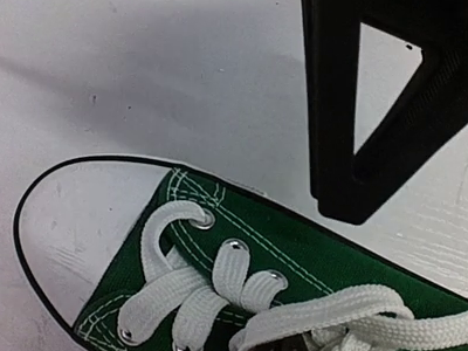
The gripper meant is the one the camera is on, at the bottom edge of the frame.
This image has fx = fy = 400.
How far the fingers are from the white rubber toe cap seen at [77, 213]? Answer: ~8.6 centimetres.
From the jaws, how far left or right is the green sneaker? Answer: 3.6 centimetres to the left.
What's the image-vertical offset of the green sneaker from the gripper's line in the wrist camera? Answer: 0.1 centimetres up.
Report the distance the green sneaker lies ahead of the fingertips along the gripper's heading. Answer: ~2.6 centimetres.
